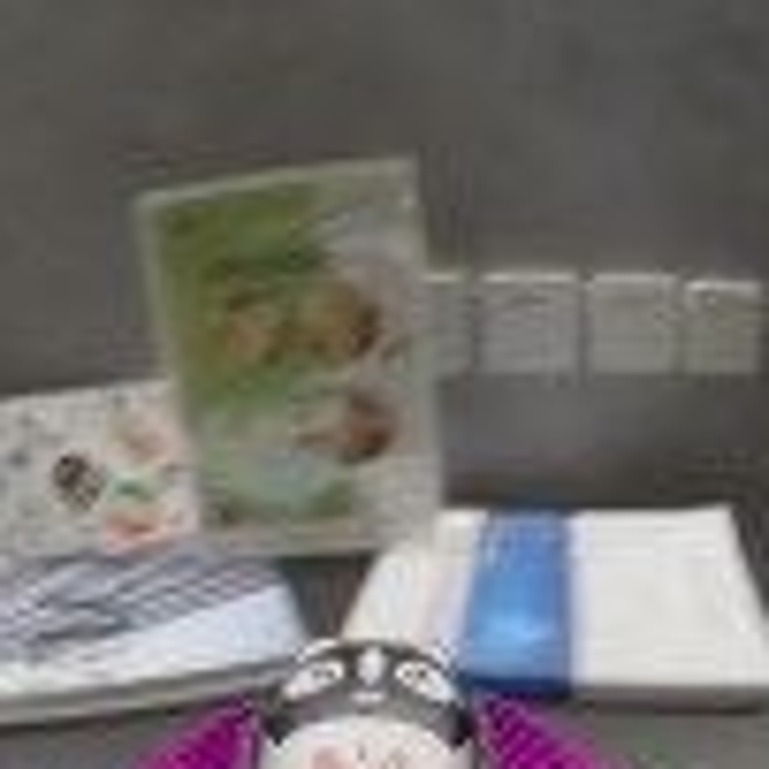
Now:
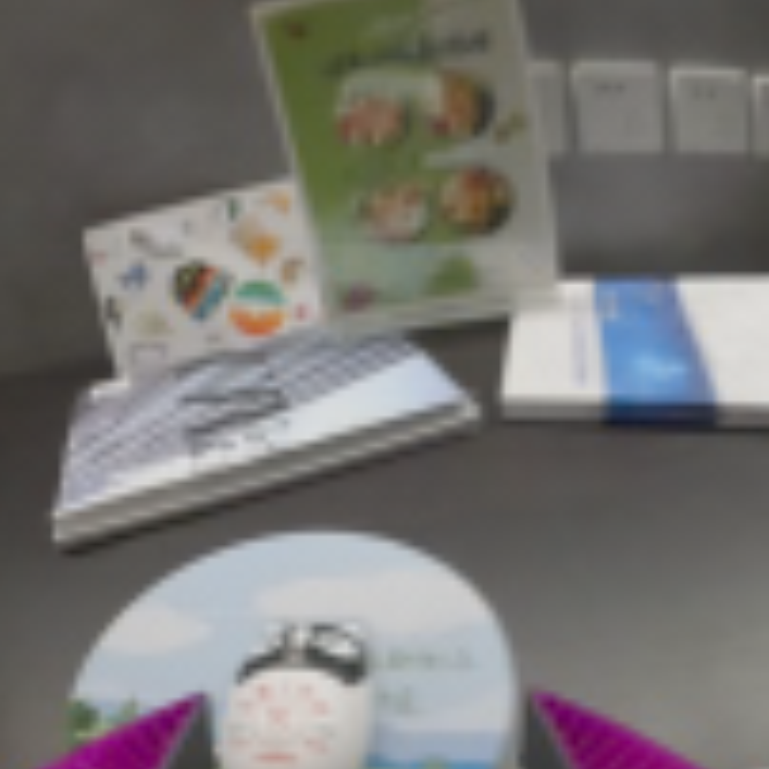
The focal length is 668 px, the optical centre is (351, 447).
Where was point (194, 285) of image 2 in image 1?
[72, 478]
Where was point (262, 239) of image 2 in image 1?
[144, 439]
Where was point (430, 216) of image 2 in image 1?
[304, 440]
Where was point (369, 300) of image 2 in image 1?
[239, 518]
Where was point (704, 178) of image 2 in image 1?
[620, 398]
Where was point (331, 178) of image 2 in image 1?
[207, 390]
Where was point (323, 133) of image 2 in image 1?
[202, 341]
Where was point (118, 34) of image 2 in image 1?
[28, 201]
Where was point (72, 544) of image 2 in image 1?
out of view
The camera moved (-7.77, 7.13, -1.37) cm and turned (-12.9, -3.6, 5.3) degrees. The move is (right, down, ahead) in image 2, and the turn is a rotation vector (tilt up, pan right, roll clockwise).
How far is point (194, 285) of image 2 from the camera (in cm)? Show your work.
Same point in image 1: (72, 478)
Lens distortion: too large to triangulate
Depth by eye ≈ 61.5 cm
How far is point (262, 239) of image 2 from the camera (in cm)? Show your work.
Same point in image 1: (144, 439)
Lens distortion: too large to triangulate
Depth by eye ≈ 61.2 cm
